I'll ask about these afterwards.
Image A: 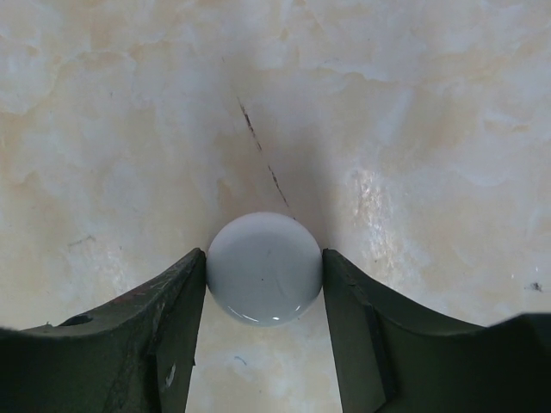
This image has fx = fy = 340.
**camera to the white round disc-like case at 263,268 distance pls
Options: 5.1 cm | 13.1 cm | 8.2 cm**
13.1 cm

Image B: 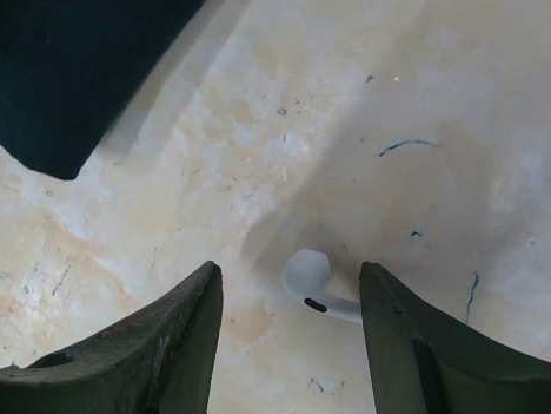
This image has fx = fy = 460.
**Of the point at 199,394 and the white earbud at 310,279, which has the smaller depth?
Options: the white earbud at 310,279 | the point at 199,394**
the point at 199,394

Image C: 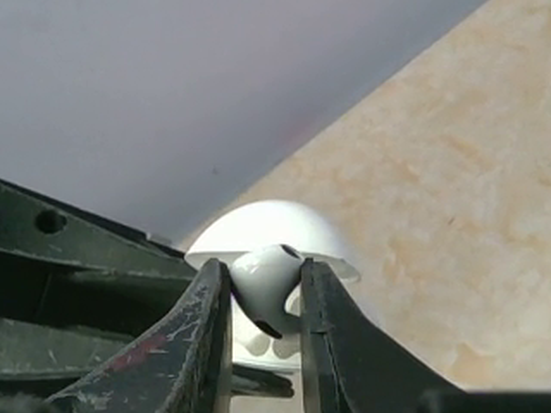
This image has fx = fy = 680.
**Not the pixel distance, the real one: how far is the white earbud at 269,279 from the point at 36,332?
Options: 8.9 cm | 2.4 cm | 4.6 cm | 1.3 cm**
8.9 cm

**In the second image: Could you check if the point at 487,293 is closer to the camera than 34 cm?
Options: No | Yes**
Yes

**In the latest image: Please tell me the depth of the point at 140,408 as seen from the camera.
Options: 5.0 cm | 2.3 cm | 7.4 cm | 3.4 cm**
7.4 cm

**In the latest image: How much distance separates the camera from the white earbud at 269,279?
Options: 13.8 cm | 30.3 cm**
13.8 cm

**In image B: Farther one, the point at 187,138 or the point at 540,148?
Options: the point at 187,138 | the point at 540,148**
the point at 187,138

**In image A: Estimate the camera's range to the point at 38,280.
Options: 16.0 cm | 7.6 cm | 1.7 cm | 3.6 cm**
16.0 cm

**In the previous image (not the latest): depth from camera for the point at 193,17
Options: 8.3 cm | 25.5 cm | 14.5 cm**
14.5 cm

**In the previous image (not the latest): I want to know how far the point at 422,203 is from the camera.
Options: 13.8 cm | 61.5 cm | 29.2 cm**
13.8 cm

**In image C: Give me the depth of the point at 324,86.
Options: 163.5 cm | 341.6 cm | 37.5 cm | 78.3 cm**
78.3 cm

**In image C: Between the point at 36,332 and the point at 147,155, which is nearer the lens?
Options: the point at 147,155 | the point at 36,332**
the point at 36,332

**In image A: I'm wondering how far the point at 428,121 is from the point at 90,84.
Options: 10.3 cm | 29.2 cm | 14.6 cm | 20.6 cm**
14.6 cm

